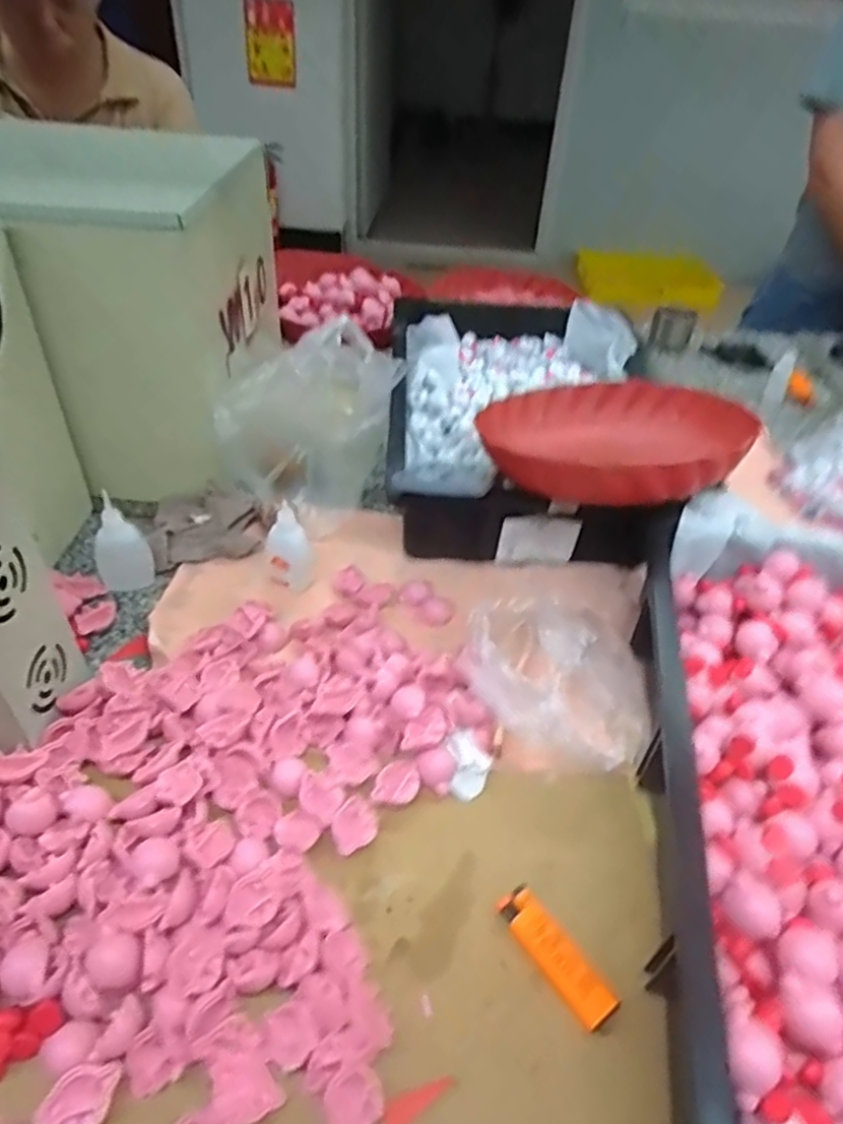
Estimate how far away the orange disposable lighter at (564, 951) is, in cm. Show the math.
Opposite edges: (507, 894), (607, 1020)
Physical span ~ 9.2 cm
Span in pixels = sqrt((607 - 507)**2 + (1020 - 894)**2) = 161 px
Focal length ~ 690 px
Distance from the camera = focal length * physical span / span in pixels = 690 * 9.2 / 161 = 39.4 cm
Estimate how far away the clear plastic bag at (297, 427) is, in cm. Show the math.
Opposite edges: (339, 316), (338, 513)
Physical span ~ 18.3 cm
Span in pixels = sqrt((339 - 338)**2 + (513 - 316)**2) = 197 px
Distance from the camera = focal length * physical span / span in pixels = 690 * 18.3 / 197 = 64.1 cm
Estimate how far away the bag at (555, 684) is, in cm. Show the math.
Opposite edges: (469, 682), (645, 683)
Physical span ~ 13.3 cm
Span in pixels = sqrt((645 - 469)**2 + (683 - 682)**2) = 176 px
Distance from the camera = focal length * physical span / span in pixels = 690 * 13.3 / 176 = 52.1 cm
